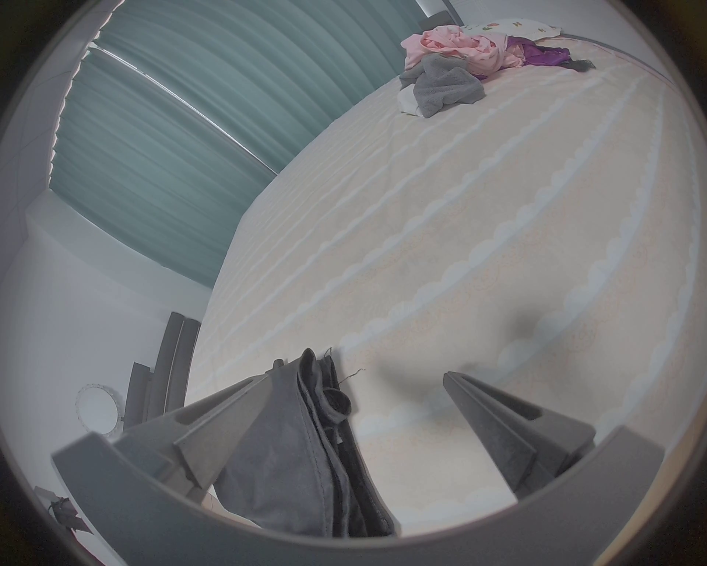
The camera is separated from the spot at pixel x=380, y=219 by 23.0 cm.
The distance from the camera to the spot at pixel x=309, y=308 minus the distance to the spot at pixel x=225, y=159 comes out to -88.7 cm.
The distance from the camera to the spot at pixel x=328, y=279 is 23.9 cm.
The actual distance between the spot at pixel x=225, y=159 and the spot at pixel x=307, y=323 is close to 162.8 cm.
